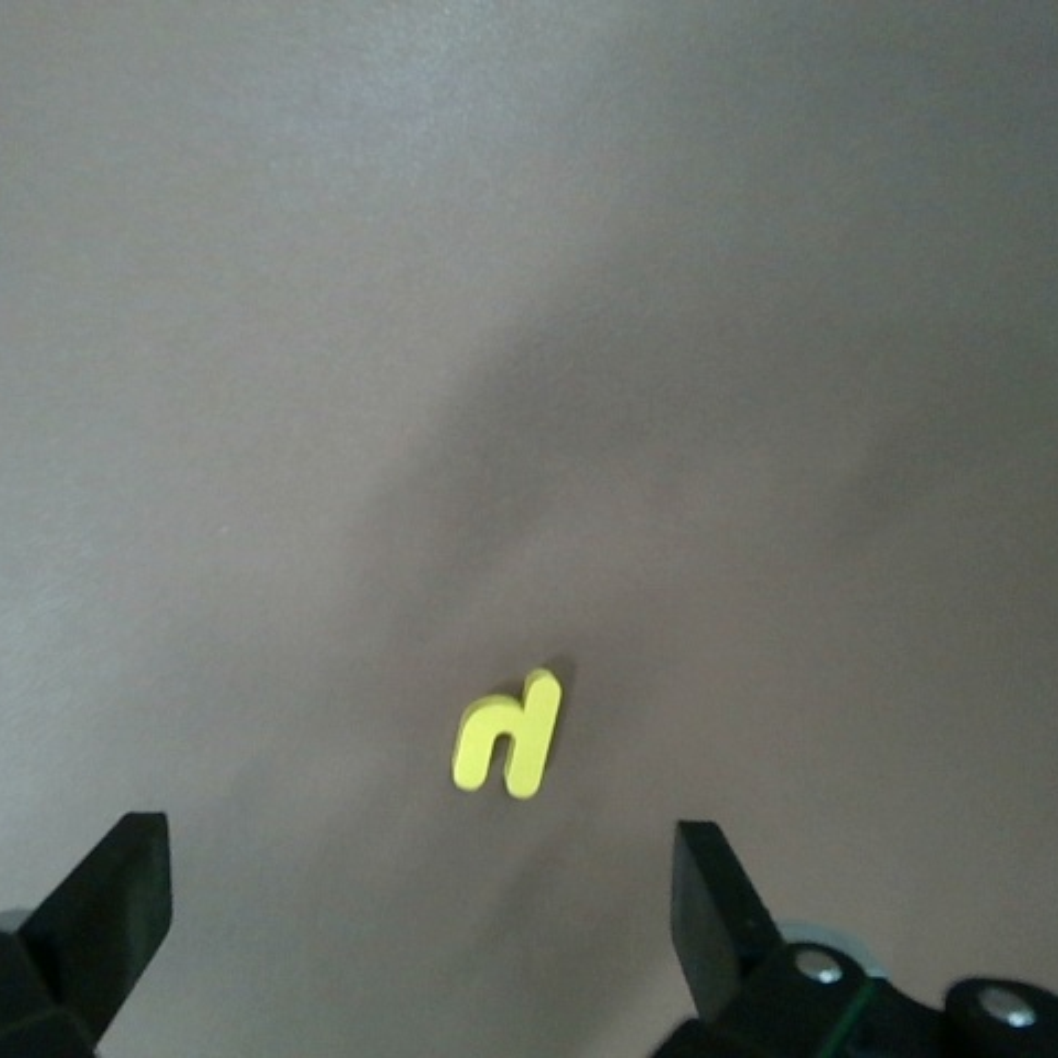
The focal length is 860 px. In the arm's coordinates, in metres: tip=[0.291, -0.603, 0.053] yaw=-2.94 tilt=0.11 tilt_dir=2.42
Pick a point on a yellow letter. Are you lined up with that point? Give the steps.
Yellow letter: pixel (530, 717)
Spot straight below the gripper: (421, 733)
Gap right in the image ≈ 0.028 m
Gap up in the image ≈ 0.006 m
Image right, in the arm's axes = (cos(yaw), sin(yaw)) = (cos(-2.94), sin(-2.94)) = (-0.980, -0.200)
Image up, in the arm's axes = (-sin(yaw), cos(yaw)) = (0.200, -0.980)
Move = gap right × image right + gap up × image up = 0.028 × (-0.980, -0.200) + 0.006 × (0.200, -0.980) = (-0.026, -0.011) m
New position = tip + move = (0.291, -0.603) + (-0.026, -0.011) = (0.265, -0.614) m
Distance to move = √((-0.026)² + (-0.011)²) = 0.028 m
Lined up (within 0.02 m)? 0.028 ≥ 0.02, so no
